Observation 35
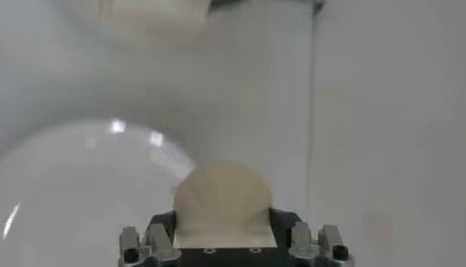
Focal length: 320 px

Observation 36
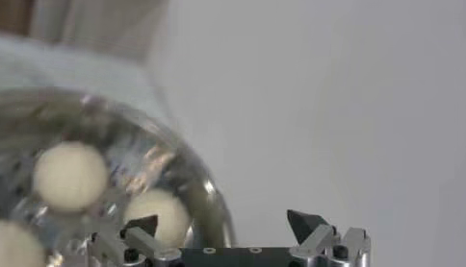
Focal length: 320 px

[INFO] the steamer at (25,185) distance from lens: 31.8 centimetres.
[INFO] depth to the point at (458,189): 36.3 centimetres.
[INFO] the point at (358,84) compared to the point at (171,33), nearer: The point at (358,84).
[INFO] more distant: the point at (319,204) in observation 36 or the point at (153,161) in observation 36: The point at (319,204) in observation 36.
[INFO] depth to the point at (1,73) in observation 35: 36.5 centimetres.
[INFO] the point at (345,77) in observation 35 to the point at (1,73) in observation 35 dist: 54.2 centimetres.
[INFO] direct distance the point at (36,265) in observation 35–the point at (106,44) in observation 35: 29.6 centimetres.
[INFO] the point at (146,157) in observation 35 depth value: 42.0 centimetres.
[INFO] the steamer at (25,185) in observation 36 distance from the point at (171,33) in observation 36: 56.4 centimetres.
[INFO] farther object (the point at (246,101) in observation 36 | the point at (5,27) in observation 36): The point at (5,27) in observation 36.
